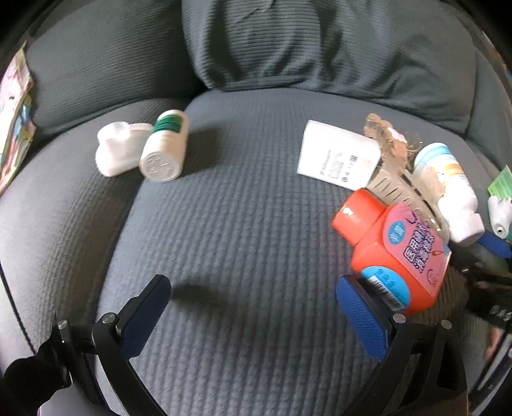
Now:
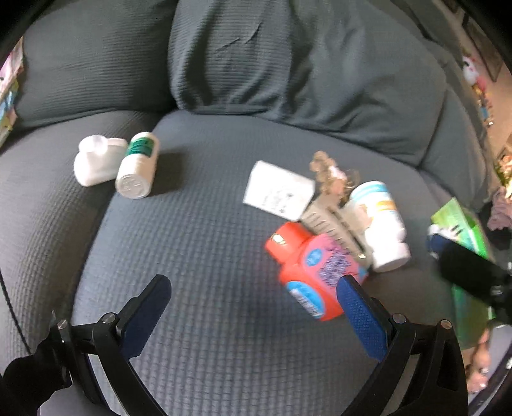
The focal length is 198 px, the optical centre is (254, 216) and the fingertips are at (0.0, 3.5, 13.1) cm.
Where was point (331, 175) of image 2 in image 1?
[391, 137]
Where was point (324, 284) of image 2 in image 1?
[413, 267]
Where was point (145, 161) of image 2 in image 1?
[173, 137]
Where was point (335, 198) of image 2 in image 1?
[402, 163]
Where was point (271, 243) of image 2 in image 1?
[339, 219]
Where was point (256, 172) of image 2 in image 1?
[309, 133]
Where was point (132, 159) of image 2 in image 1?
[157, 136]
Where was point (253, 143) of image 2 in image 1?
[295, 113]
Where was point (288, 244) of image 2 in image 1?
[362, 218]
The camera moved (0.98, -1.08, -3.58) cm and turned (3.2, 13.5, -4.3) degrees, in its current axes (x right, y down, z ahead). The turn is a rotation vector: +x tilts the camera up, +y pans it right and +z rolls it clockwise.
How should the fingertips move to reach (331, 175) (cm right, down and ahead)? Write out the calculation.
Same point in image 1: (391, 137)
Lens distortion: too large to triangulate
Depth by eye ≈ 21.1 cm
Right of the camera ≈ 8.8 cm
Down from the camera ≈ -4.6 cm
From the fingertips = (right, down, depth) - fingertips = (8.8, -4.6, 21.1) - (0.0, 3.5, 13.1) = (8.8, -8.1, 8.0) cm
Between the fingers? no
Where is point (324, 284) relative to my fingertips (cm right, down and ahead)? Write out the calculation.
Same point in image 1: (413, 267)
Lens distortion: too large to triangulate
Depth by eye ≈ 13.0 cm
Right of the camera ≈ 5.1 cm
Down from the camera ≈ 4.9 cm
From the fingertips = (right, down, depth) - fingertips = (5.1, 4.9, 13.0) - (0.0, 3.5, 13.1) = (5.1, 1.4, -0.1) cm
Between the fingers? no
